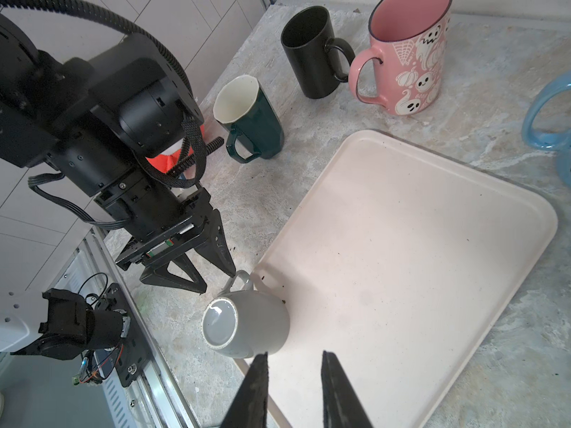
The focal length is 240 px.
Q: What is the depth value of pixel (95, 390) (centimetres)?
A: Maybe 45.7cm.
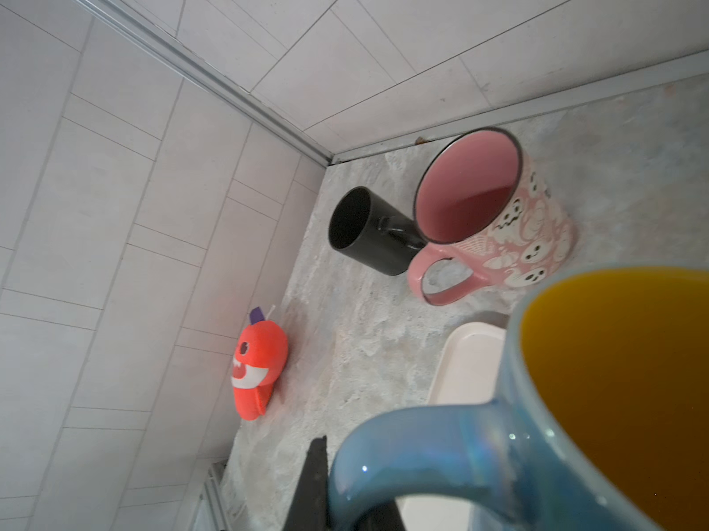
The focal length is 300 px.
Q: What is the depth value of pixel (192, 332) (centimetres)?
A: Maybe 62.2cm.
